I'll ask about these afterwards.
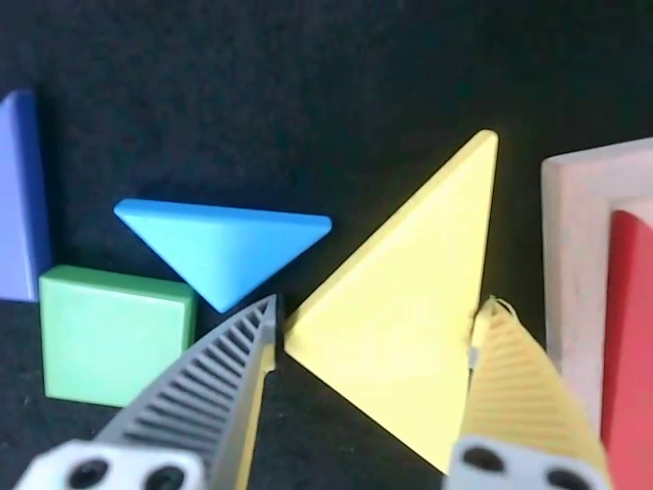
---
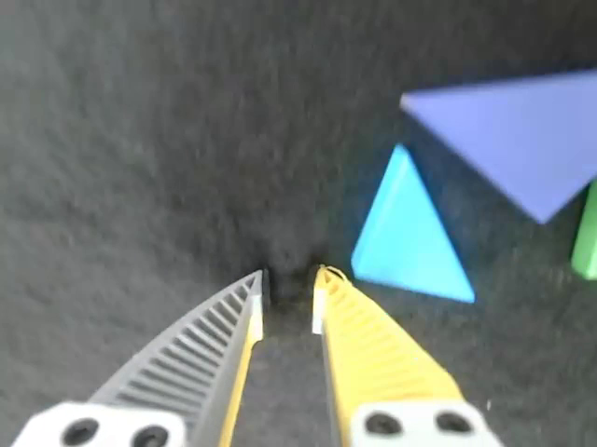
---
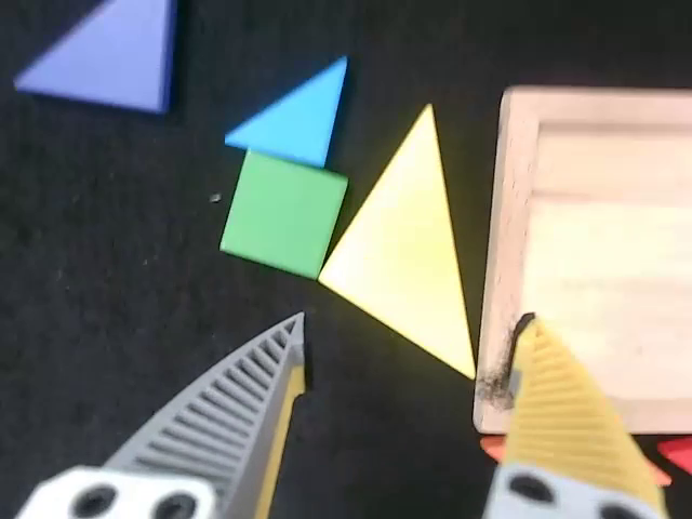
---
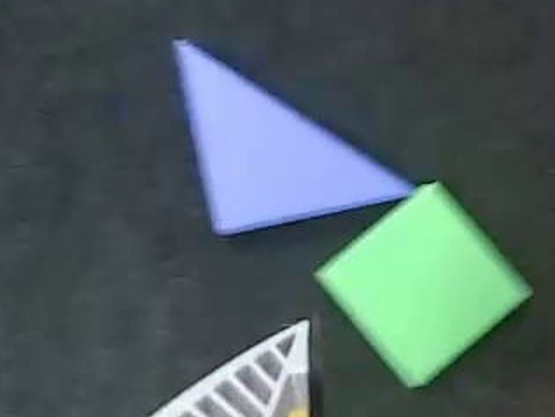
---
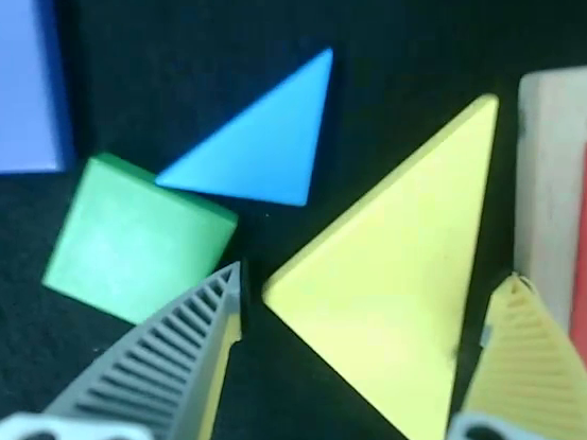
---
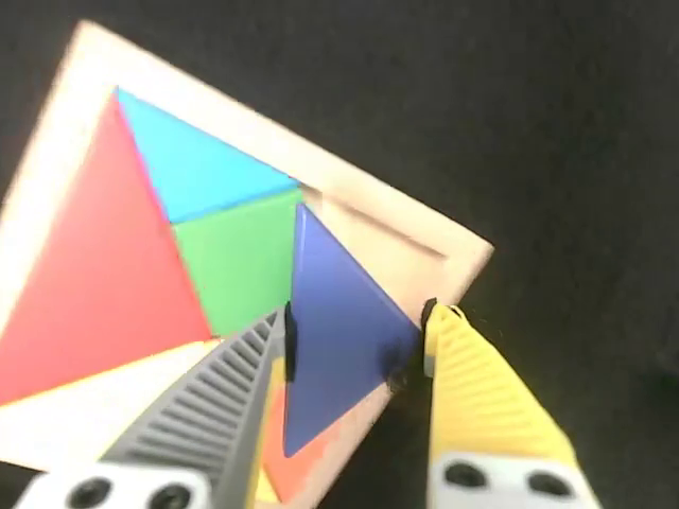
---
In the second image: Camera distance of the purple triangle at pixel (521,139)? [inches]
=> About 4.2 inches
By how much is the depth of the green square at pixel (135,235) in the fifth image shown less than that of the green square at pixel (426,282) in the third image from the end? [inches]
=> 3.2 inches
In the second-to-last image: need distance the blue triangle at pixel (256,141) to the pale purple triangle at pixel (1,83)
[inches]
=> About 2.1 inches
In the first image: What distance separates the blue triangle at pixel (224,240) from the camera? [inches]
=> About 3.9 inches
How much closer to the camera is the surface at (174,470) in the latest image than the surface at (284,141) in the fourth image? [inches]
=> 4.7 inches
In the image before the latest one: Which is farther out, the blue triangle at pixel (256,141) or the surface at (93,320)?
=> The surface at (93,320)
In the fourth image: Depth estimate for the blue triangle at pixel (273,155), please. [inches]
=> About 7.6 inches
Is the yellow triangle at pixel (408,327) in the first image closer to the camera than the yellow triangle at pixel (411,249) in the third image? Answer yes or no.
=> Yes
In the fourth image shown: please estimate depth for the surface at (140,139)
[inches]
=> About 7.7 inches
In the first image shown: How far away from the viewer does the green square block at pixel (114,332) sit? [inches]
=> About 4.2 inches
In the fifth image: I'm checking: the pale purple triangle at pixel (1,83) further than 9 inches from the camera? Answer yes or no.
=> No
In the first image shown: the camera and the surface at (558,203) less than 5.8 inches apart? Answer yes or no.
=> Yes
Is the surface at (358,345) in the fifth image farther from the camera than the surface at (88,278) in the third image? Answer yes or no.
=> No
